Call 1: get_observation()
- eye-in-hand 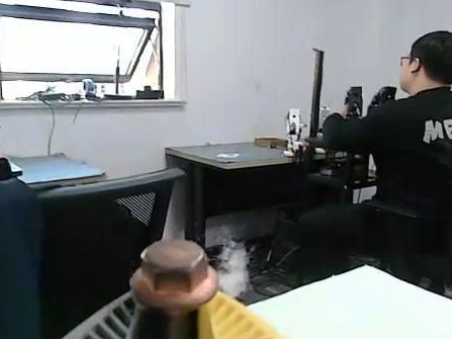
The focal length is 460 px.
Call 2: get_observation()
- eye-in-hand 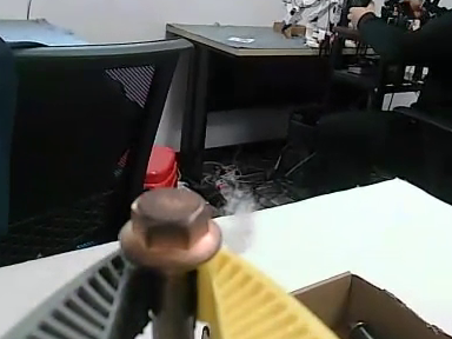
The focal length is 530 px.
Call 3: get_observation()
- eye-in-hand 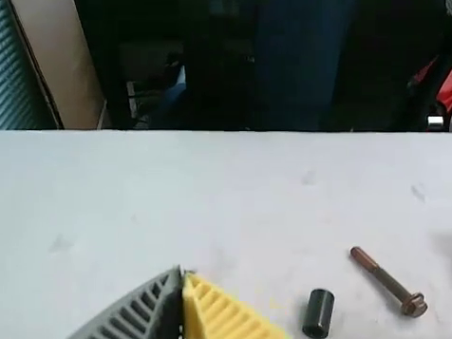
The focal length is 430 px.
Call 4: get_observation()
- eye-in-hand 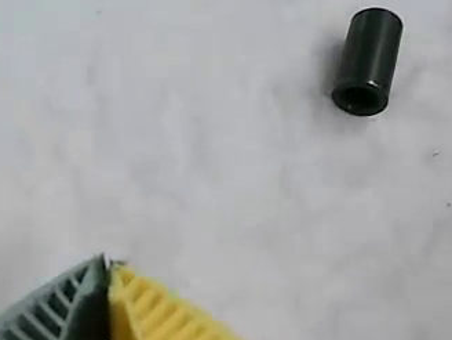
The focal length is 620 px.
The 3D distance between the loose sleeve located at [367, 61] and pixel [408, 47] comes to 2.9 centimeters.
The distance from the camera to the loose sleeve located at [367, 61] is 21.4 centimeters.
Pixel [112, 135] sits 20.5 centimeters from the camera.
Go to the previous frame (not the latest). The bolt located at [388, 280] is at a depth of 33.7 centimeters.
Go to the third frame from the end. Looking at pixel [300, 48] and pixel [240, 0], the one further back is pixel [240, 0].
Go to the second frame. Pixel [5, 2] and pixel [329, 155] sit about 147.9 centimeters from each other.
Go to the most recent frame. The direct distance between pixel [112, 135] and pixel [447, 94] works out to 11.6 centimeters.
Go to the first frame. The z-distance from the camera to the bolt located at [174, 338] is 11.2 centimeters.
